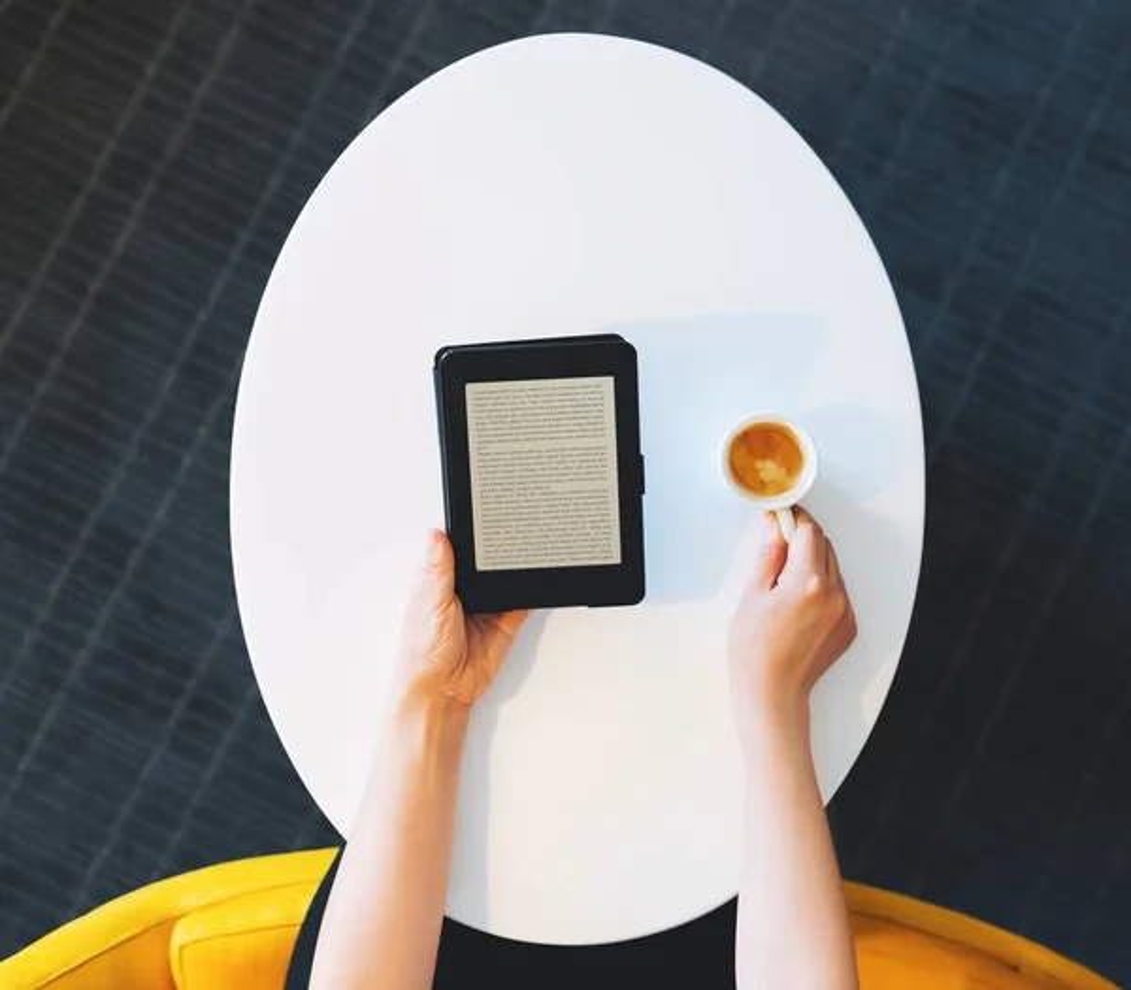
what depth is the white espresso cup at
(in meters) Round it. 1.3 metres.
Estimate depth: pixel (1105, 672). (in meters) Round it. 1.7 metres.
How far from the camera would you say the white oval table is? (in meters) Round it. 1.3 metres.
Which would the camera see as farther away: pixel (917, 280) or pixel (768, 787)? Pixel (917, 280).
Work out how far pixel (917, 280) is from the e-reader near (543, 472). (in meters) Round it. 0.6 metres.
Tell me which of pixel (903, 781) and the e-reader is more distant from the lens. Pixel (903, 781).
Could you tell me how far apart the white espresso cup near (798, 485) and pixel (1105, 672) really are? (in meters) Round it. 0.6 metres.
